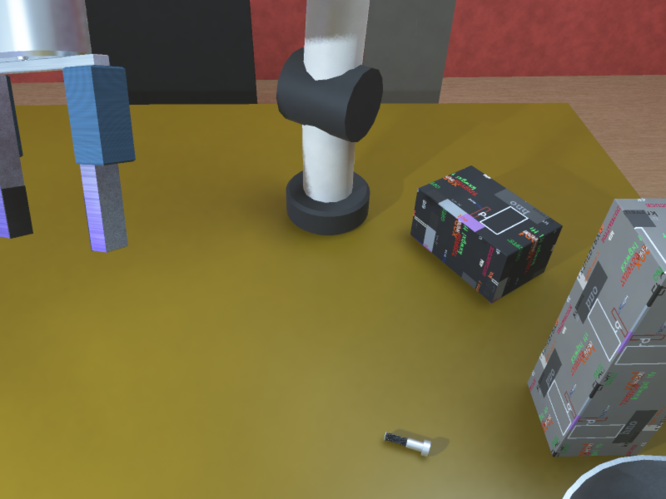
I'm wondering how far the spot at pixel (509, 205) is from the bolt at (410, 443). around 0.269 metres
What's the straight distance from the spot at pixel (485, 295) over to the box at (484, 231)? around 0.070 metres
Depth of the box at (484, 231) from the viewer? around 0.536 metres
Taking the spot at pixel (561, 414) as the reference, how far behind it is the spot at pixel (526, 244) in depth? around 0.103 metres
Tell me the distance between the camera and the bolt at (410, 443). around 0.433 metres
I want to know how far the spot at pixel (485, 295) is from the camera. around 0.560 metres
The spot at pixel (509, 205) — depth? around 0.567 metres
